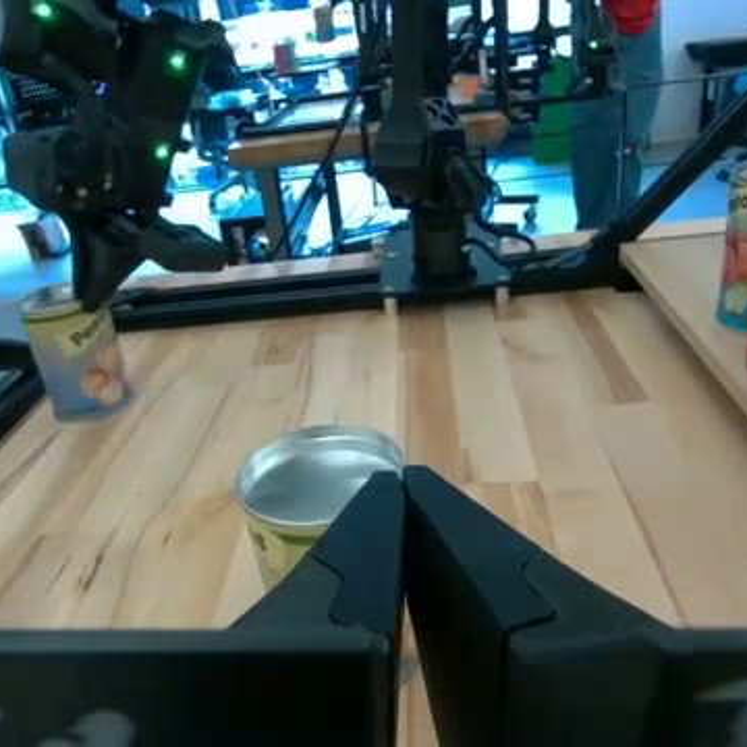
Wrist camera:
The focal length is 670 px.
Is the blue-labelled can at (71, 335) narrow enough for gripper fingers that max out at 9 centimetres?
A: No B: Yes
B: Yes

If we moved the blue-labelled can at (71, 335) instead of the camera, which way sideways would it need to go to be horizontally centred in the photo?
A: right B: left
A: right

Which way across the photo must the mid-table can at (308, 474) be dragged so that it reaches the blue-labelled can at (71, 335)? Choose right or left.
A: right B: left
B: left

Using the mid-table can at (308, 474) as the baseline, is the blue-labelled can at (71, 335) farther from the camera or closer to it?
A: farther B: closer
A: farther

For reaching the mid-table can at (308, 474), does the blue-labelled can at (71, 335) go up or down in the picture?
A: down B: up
A: down

